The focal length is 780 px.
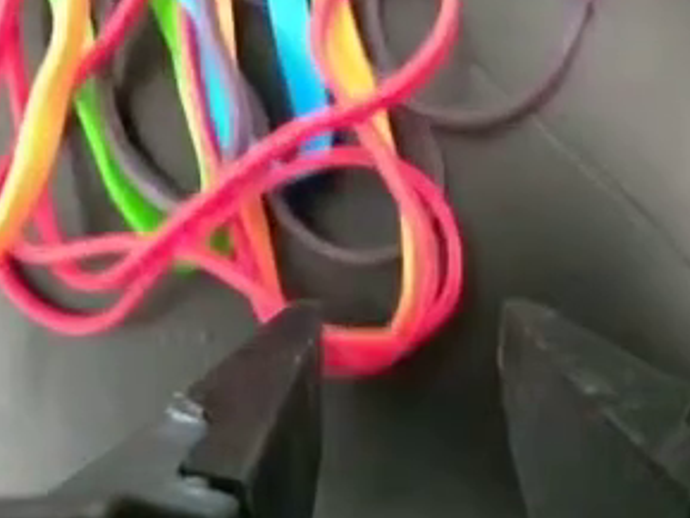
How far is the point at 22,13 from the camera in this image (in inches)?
5.53

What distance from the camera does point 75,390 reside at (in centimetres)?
13.7

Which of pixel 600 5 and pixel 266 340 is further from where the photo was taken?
pixel 600 5

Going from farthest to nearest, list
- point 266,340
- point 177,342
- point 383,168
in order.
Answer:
point 177,342 > point 383,168 > point 266,340

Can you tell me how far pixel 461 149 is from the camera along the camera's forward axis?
4.73 inches

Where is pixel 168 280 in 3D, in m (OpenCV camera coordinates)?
(-0.030, 0.003, 0.133)

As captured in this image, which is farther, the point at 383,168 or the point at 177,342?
the point at 177,342

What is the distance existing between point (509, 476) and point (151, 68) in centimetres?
8.9

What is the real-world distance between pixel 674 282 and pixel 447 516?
48 millimetres

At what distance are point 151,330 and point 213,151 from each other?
1.32 inches

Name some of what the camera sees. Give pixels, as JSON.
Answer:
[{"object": "red band", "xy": [304, 251]}]

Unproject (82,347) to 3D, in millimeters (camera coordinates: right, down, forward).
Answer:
(-46, 15, 137)

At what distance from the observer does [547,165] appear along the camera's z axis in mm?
117

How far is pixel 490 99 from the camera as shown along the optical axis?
0.119 metres

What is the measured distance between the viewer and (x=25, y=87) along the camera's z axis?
0.137m

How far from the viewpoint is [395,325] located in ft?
0.376

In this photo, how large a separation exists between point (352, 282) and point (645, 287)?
4.4cm

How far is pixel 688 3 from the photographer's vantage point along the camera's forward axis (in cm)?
11.2
